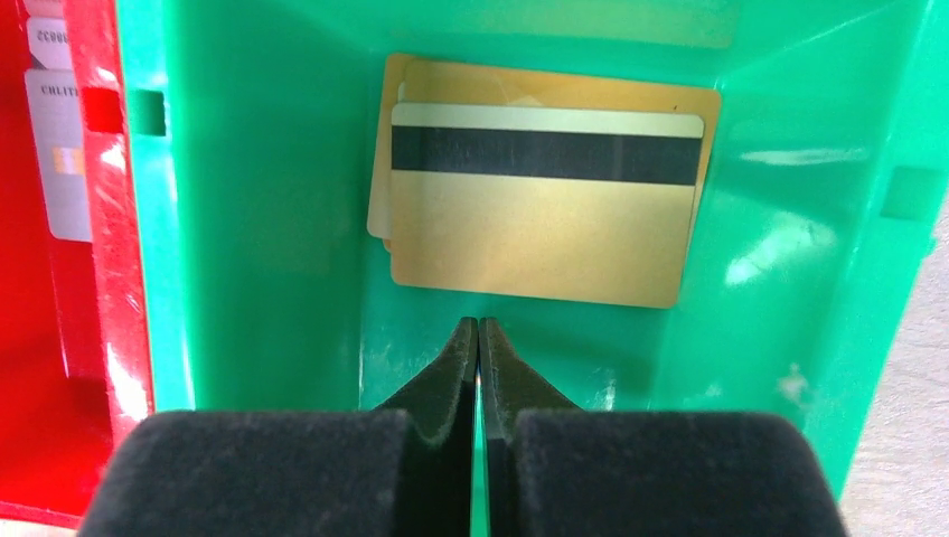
How broad is the thin credit card @ (545, 192)? Reply in plain English. -> The true width of the thin credit card @ (545, 192) is 2.1 inches.
real length of the thin credit card @ (545, 192)? Reply in plain English. -> The physical length of the thin credit card @ (545, 192) comes to roughly 3.3 inches.
Please report the distance between the lens and the thin credit card @ (545, 192). Reply in plain English. -> As far as I can tell, the thin credit card @ (545, 192) is 5.4 inches from the camera.
